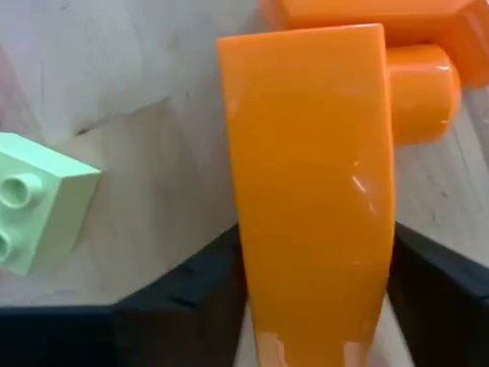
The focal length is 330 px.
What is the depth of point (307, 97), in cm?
7.5
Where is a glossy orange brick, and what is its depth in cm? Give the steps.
Location: (312, 184)
Edge pixels: (237, 208), (394, 190)
Size in the image = √((394 − 237)² + (208 − 190)²) = 158 px
Real size ≈ 3.7 cm
Depth = focal length × real size / size in the image = 330 × 3.7 / 158 = 7.7 cm
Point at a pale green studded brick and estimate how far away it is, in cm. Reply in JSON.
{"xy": [21, 199], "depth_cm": 9.0}
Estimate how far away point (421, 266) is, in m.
0.08
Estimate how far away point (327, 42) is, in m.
0.07
